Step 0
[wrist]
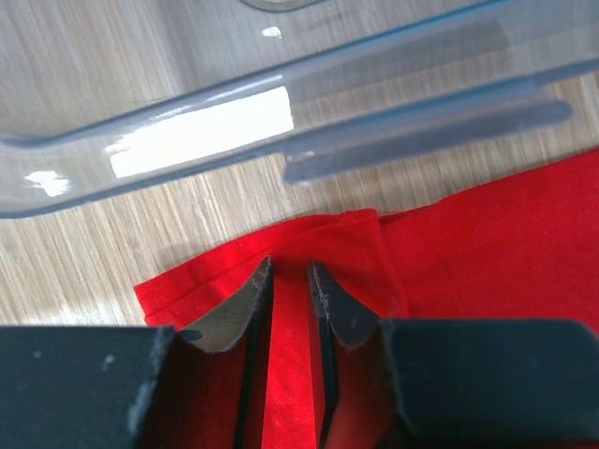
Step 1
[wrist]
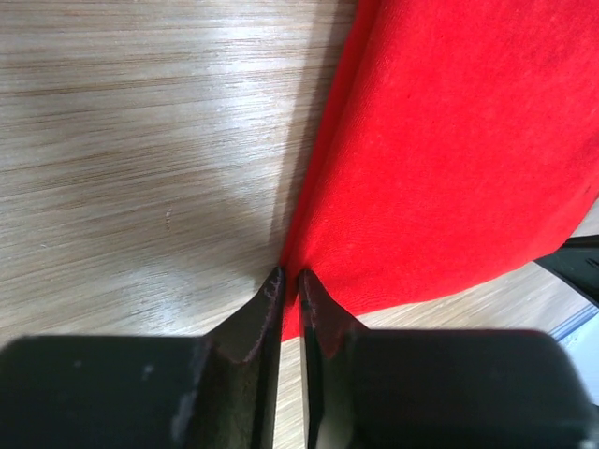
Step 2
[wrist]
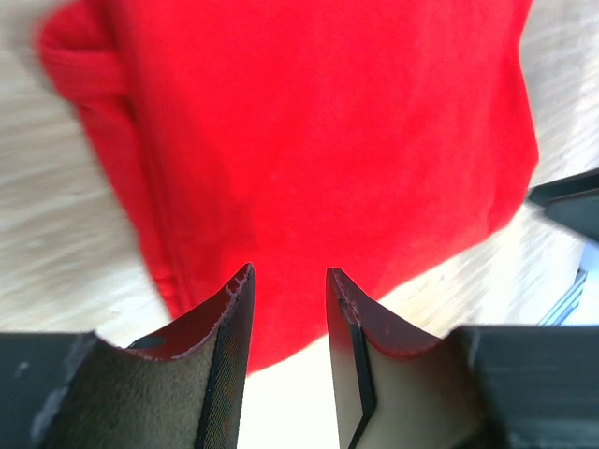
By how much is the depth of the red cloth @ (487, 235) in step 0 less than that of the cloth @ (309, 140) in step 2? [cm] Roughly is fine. 3 cm
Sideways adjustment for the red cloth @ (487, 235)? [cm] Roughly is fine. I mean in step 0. 7 cm right
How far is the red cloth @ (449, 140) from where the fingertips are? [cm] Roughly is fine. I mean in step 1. 8 cm
